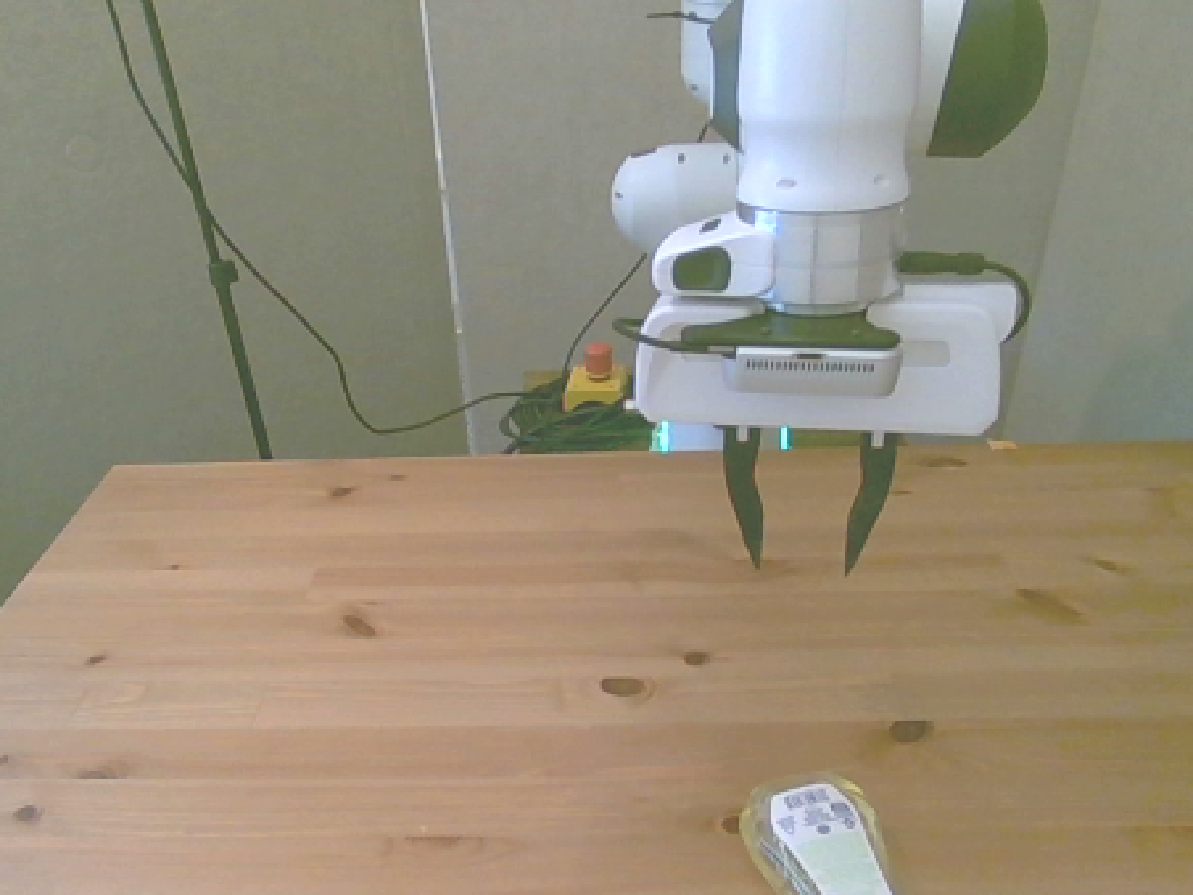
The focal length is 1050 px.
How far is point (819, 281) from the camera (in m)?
0.526
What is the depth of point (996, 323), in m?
0.554
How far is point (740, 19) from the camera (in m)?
0.544
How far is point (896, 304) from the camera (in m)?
0.548
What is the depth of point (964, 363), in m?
0.554
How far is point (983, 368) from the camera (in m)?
0.553
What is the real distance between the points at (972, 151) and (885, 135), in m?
0.116
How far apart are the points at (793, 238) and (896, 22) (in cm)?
10.3
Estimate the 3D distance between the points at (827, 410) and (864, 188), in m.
0.125
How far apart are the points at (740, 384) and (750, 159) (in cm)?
12.0
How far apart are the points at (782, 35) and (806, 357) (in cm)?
16.4
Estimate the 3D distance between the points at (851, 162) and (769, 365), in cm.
11.8
